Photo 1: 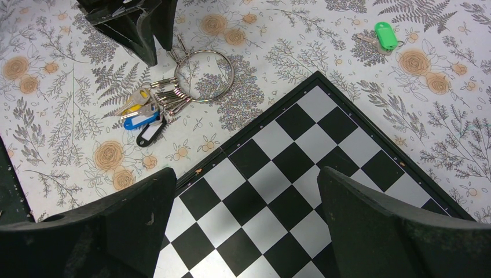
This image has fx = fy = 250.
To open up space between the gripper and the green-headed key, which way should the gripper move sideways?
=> left
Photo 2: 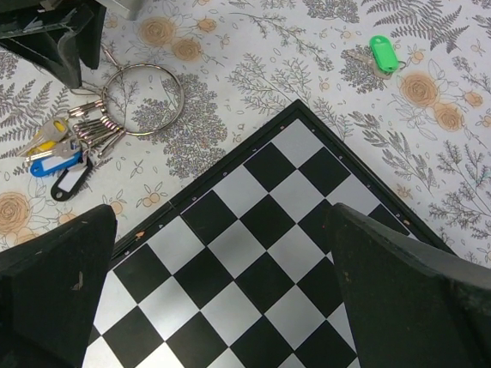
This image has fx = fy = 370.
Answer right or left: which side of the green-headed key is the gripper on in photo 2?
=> left
